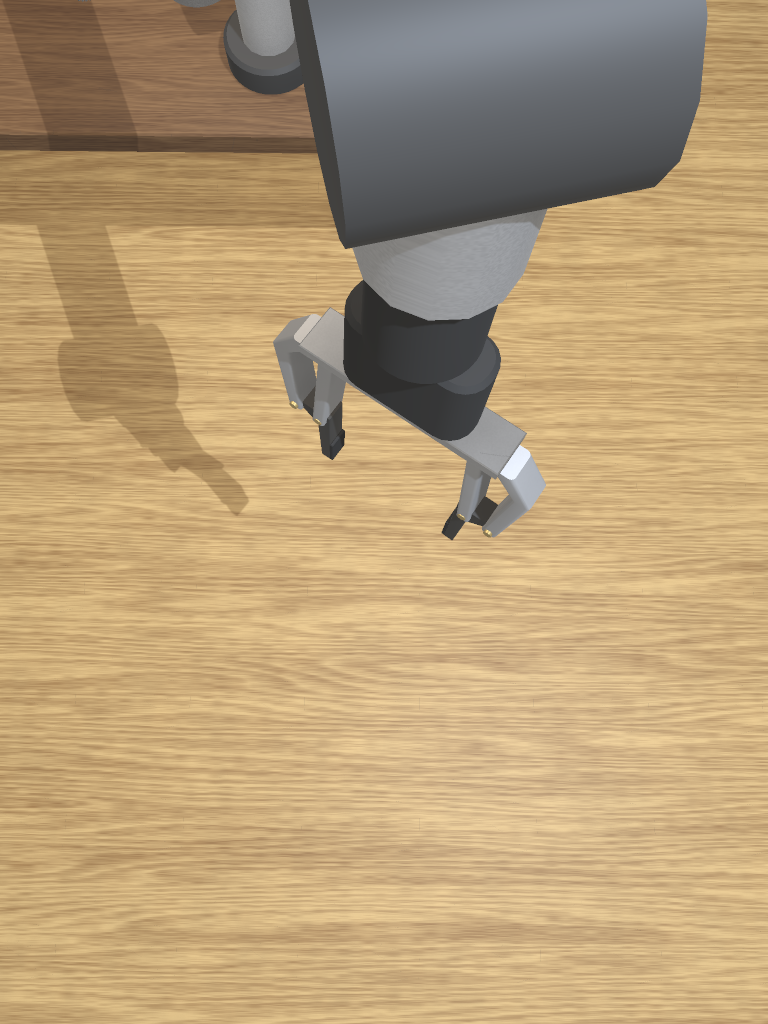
**Give the depth of the point at (403, 31) relative to the camera.
[A] 164 mm [B] 40 mm [C] 331 mm [D] 81 mm**
[A]

**i need the depth for the point at (397, 232)
[A] 48 mm [B] 200 mm [C] 98 mm [D] 408 mm**
[B]

**Of the point at (478, 115) and the point at (747, 248), which lies nearer to the camera?
[A] the point at (747, 248) [B] the point at (478, 115)**
[B]

**How far back from the lens is the point at (300, 533)?
[A] 2925 mm [B] 1406 mm**
[B]

**Could you work out the distance between the point at (397, 232) and the point at (747, 248)?
[A] 1507 mm [B] 2282 mm**
[A]

